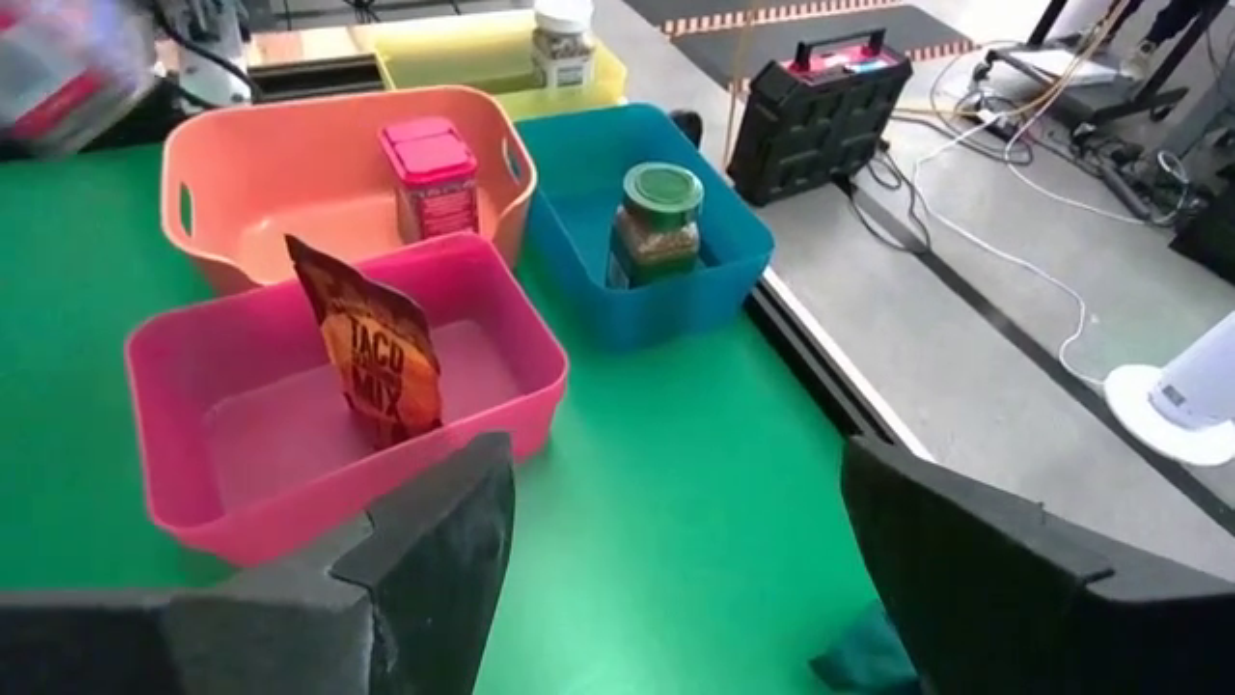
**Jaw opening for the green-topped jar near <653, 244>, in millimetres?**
49 mm

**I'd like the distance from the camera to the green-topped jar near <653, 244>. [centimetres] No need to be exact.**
36 cm

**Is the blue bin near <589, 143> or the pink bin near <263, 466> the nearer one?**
the pink bin

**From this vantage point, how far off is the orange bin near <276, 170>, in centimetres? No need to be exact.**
44 cm

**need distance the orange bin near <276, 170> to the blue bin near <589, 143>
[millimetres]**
228 mm

